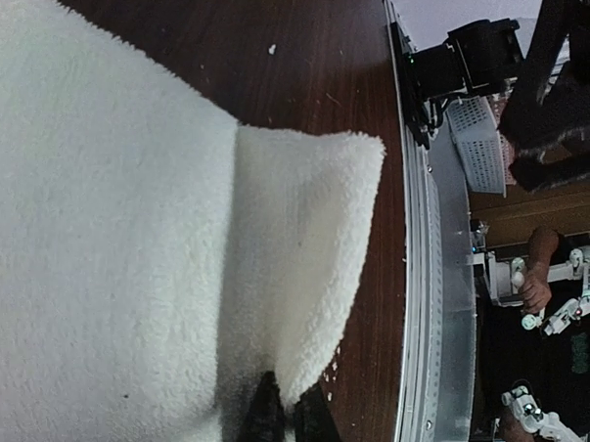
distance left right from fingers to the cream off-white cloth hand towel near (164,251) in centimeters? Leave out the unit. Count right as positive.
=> -3.3
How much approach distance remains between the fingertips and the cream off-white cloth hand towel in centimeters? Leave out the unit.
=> 0.8
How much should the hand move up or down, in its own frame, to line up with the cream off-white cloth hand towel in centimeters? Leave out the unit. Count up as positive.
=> +4.4
